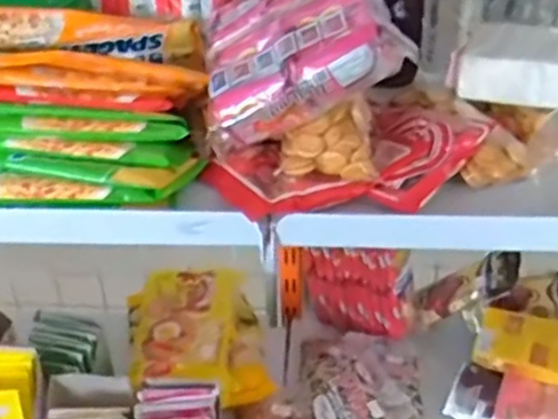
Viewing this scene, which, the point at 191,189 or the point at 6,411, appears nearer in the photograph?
the point at 191,189

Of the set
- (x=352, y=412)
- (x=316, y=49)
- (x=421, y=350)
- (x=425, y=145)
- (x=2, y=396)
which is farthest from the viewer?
(x=421, y=350)

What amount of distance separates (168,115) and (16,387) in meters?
0.341

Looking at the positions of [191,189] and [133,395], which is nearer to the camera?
[191,189]

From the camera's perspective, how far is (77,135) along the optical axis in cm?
58.6

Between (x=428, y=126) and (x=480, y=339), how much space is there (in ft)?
1.171

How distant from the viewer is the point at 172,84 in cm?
61.3

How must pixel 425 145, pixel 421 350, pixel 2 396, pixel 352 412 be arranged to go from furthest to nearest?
1. pixel 421 350
2. pixel 352 412
3. pixel 2 396
4. pixel 425 145

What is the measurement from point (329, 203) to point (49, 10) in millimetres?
282

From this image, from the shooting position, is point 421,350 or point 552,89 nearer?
point 552,89

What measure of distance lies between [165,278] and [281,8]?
46.5cm

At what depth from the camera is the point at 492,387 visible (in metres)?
0.847

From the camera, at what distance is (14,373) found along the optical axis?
2.475 ft

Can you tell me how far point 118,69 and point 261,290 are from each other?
462mm

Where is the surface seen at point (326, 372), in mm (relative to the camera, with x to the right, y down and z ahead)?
(57, 193, 877)

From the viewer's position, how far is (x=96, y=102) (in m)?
0.598

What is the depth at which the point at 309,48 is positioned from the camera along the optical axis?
542mm

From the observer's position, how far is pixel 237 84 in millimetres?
560

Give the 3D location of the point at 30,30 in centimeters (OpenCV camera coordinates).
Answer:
(-20.4, -14.7, 61.7)

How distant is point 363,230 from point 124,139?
0.202 metres

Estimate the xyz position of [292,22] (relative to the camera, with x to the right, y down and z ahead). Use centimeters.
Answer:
(1.0, -14.4, 57.3)

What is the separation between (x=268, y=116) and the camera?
55.4 centimetres

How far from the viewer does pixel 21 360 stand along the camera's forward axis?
760 mm
